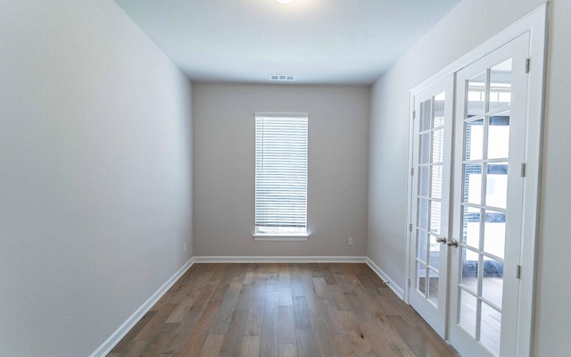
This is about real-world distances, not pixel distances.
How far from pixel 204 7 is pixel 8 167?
183cm

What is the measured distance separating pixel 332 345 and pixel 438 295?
109 cm

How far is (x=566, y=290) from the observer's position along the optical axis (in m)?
1.37

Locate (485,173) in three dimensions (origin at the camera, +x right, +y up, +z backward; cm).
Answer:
(145, 4, -194)

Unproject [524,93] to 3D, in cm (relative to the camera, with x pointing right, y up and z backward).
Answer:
(144, 51, -162)

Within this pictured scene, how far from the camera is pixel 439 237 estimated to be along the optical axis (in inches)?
96.5

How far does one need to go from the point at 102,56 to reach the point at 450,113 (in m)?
2.91

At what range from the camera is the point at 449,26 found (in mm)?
2367

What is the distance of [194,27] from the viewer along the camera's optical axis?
8.59ft

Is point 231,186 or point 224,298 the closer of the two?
point 224,298

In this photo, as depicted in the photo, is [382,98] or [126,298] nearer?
[126,298]

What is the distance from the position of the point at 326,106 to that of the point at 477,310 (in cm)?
331

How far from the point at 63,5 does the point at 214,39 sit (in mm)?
1368

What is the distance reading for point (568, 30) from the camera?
1.37m

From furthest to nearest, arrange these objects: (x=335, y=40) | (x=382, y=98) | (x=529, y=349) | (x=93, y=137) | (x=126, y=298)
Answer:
(x=382, y=98) > (x=335, y=40) > (x=126, y=298) > (x=93, y=137) > (x=529, y=349)

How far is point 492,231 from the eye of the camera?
189 cm

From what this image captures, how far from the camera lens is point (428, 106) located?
2.75 metres

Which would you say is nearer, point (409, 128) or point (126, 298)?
point (126, 298)

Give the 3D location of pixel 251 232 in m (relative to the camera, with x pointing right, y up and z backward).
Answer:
(-0.56, -0.89, -4.41)

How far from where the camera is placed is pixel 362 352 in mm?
2213

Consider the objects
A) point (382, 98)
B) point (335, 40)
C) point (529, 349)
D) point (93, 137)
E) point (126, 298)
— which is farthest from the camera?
point (382, 98)

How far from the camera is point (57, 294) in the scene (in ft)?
5.55

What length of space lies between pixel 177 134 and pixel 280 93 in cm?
173
